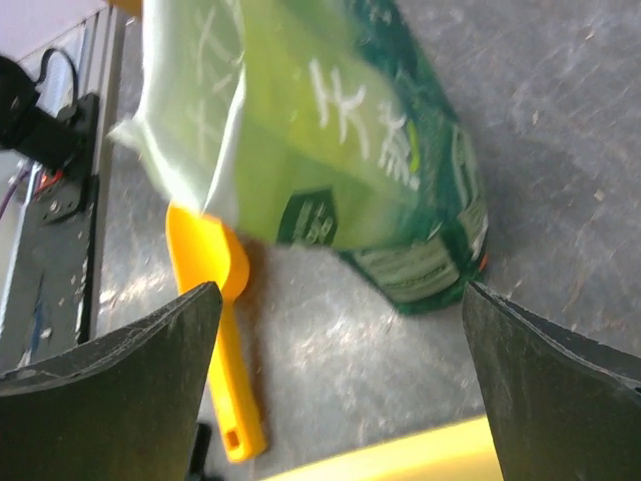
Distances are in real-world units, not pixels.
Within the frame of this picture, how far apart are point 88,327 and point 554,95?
1.549 ft

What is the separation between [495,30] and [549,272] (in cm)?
22.6

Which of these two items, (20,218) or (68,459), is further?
(20,218)

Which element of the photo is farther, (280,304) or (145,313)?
(145,313)

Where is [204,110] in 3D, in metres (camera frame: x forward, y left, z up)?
(0.124, 0.033, 0.037)

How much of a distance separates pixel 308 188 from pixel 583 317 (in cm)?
21.3

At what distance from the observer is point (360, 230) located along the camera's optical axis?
16.1 cm

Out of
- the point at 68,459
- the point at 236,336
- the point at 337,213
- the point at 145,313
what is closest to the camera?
the point at 68,459

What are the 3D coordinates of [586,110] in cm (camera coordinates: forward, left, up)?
(30.5, -19.6, 9.6)

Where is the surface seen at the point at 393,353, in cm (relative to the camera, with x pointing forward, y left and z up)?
(29.9, -5.1, -7.9)

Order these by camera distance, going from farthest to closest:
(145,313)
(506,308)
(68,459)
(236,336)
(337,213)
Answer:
(145,313) > (236,336) > (337,213) > (506,308) > (68,459)

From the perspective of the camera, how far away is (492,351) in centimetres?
11.7

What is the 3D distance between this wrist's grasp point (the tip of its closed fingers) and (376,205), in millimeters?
35

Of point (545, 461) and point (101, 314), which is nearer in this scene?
point (545, 461)

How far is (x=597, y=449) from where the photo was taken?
2.67 inches

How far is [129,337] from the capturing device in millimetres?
99

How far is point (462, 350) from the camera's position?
27.9 centimetres

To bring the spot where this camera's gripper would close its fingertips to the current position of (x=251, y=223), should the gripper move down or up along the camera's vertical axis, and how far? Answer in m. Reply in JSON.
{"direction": "up", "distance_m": 0.023}

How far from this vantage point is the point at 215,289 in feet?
0.48

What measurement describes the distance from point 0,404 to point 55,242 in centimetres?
53.3

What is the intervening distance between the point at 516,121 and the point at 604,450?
1.012 ft

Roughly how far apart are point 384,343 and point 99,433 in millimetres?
244

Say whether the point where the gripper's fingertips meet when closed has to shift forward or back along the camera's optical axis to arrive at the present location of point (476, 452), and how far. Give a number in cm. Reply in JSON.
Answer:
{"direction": "forward", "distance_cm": 2.3}

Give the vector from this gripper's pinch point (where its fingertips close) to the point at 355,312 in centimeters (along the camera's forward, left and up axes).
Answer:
(17.4, -1.9, -3.6)

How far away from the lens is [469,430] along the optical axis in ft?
0.59

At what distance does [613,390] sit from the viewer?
0.06 meters

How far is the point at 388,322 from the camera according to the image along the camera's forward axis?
1.013ft
